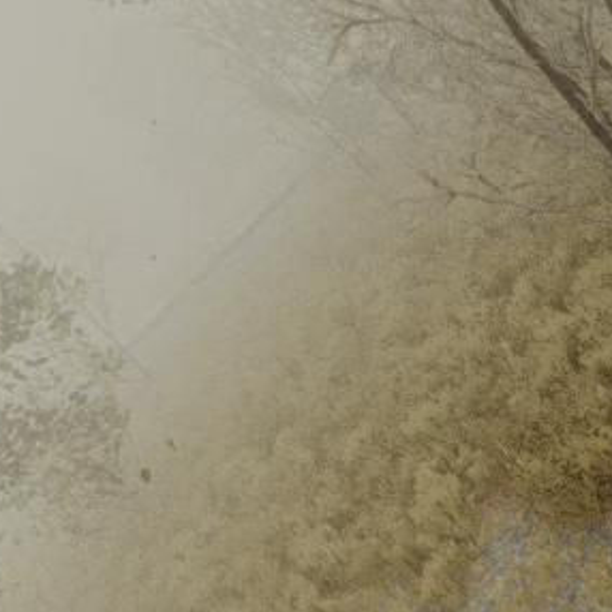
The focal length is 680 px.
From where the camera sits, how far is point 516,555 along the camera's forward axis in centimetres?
624

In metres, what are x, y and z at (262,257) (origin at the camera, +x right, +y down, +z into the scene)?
(-1.71, -1.90, 25.37)

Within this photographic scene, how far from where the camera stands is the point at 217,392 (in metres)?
16.9

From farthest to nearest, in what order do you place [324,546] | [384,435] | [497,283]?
[497,283] > [384,435] > [324,546]

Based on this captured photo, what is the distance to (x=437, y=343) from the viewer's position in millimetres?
9317

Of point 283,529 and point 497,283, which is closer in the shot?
point 283,529

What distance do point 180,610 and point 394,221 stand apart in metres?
9.10

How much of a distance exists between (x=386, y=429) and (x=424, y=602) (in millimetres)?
2373

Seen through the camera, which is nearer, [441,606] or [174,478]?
[441,606]

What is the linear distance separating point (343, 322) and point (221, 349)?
23.7 feet

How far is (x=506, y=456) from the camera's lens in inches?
265

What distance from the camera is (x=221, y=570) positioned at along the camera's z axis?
9.87 meters

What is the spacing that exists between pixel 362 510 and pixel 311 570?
960mm

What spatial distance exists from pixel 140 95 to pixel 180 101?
7134mm

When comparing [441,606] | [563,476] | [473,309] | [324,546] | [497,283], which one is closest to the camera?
[563,476]

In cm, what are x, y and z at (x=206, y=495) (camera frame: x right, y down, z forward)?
(-172, 305, 1187)

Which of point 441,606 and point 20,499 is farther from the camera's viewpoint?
point 20,499

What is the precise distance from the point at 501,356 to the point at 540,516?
9.12ft

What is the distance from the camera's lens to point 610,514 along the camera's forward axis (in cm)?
580

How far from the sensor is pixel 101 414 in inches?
508

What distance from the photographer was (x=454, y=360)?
28.5 ft
